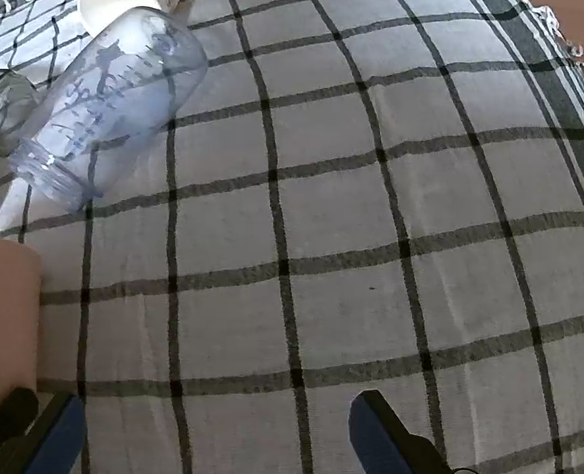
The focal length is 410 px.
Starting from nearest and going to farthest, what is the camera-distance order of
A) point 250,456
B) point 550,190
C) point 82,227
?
point 250,456, point 550,190, point 82,227

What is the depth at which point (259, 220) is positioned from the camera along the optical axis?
206mm

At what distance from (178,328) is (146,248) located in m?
0.050

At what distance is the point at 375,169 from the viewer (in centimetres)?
20.7

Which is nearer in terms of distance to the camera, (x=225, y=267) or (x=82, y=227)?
(x=225, y=267)

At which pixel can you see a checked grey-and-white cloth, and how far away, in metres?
(343, 230), 0.197 metres

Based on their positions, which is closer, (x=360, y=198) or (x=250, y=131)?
(x=360, y=198)

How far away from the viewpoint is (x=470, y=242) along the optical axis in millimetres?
185

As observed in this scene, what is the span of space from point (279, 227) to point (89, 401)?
13.4 cm

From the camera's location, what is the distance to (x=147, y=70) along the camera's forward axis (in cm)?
19.5

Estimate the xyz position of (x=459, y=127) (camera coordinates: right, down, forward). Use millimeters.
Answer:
(96, -63, 211)

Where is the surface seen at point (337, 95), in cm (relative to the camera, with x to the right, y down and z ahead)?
(2.9, -8.4, 23.1)

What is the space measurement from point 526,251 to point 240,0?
10.59 inches

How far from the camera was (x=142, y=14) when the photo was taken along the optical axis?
19.4cm

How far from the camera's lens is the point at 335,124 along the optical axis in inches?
8.76

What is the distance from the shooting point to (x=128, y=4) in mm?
241

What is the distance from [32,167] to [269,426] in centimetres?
17.5

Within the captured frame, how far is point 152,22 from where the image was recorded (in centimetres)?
19.4
